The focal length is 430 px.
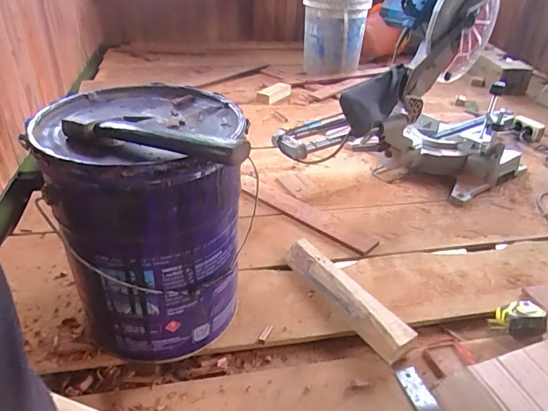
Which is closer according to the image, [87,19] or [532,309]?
[532,309]

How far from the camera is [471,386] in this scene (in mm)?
668

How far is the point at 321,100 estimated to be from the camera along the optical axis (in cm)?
171.8

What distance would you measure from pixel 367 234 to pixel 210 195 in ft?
1.694

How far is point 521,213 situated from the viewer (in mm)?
1118

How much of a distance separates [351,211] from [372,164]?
258 millimetres

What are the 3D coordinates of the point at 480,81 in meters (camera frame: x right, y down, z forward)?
(0.965, -0.578, 2.024)

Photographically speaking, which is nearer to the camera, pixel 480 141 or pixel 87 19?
pixel 480 141

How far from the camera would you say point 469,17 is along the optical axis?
1092mm

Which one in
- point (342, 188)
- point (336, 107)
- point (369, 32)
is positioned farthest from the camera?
point (369, 32)

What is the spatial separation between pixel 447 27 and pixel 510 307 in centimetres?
72.3

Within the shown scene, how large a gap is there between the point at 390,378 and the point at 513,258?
0.453 metres

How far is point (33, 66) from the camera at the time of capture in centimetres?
137.1

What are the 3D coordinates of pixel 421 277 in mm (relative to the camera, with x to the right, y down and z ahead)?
(307, 150, 902)

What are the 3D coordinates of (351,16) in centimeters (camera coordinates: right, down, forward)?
(32.7, -79.7, 182.7)

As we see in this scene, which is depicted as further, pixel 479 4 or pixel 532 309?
pixel 479 4

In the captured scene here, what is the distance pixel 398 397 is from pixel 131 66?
1977 millimetres

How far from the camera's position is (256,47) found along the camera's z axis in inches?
94.17

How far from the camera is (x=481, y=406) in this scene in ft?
2.112

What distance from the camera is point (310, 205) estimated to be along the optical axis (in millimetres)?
1095

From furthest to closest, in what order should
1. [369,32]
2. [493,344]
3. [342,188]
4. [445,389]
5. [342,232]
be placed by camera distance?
[369,32] → [342,188] → [342,232] → [493,344] → [445,389]

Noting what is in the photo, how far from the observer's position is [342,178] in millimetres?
1226

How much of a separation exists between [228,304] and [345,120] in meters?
0.541
